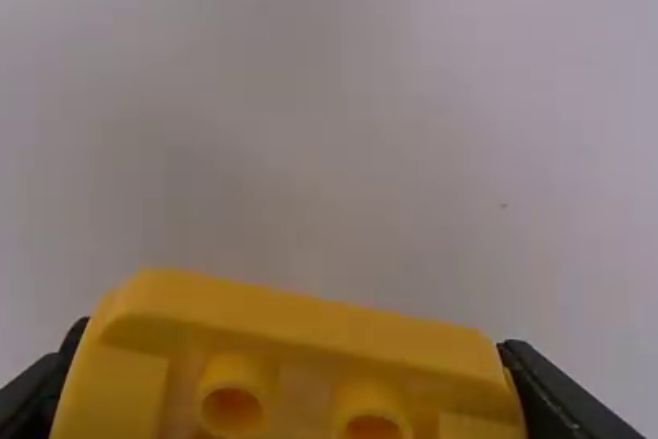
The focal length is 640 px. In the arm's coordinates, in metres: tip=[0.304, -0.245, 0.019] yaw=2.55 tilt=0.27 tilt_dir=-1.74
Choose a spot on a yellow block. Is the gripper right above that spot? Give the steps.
Yellow block: pixel (294, 317)
Spot straight below the gripper: (286, 382)
Error right in the image: about 0.002 m
Error up in the image: about 0.016 m
Image right, in the arm's axes = (cos(yaw), sin(yaw)) = (cos(2.55), sin(2.55)) = (-0.830, 0.558)
Image up, in the arm's axes = (-sin(yaw), cos(yaw)) = (-0.558, -0.830)
Move = error right * image right + error up * image up = 0.002 * (-0.830, 0.558) + 0.016 * (-0.558, -0.830) = (-0.011, -0.012) m
New position = tip + move = (0.304, -0.245) + (-0.011, -0.012) = (0.293, -0.257) m
Length of the move = sqrt((-0.011)^2 + (-0.012)^2) = 0.016 m
Lined up (within 0.02 m)? 0.016 < 0.02, so yes
